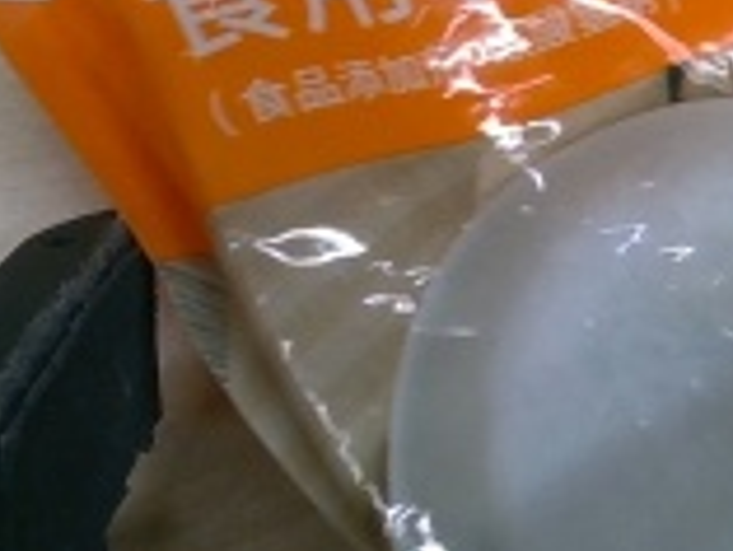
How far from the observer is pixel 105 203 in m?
0.13

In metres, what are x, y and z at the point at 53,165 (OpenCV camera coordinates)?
(-0.039, -0.014, 0.129)

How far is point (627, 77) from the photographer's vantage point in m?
0.11

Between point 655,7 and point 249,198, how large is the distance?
5.5cm

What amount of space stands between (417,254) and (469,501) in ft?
0.07

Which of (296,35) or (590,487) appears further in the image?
(296,35)

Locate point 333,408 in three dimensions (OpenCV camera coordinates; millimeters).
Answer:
(-3, 11, 86)

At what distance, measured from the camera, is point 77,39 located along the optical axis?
0.10 m

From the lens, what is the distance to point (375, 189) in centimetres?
8.9

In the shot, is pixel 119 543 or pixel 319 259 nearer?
pixel 319 259

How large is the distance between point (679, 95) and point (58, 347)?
0.243 ft

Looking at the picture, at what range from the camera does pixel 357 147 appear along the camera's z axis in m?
0.09

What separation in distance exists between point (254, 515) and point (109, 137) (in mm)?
50

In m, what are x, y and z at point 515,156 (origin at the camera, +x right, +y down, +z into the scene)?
(0.014, -0.011, 0.091)

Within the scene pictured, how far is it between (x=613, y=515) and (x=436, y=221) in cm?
2.9

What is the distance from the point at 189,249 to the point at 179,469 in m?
0.04

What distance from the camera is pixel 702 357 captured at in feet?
0.29

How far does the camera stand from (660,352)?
0.291ft

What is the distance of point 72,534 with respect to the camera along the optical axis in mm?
79

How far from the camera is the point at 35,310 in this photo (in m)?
0.08
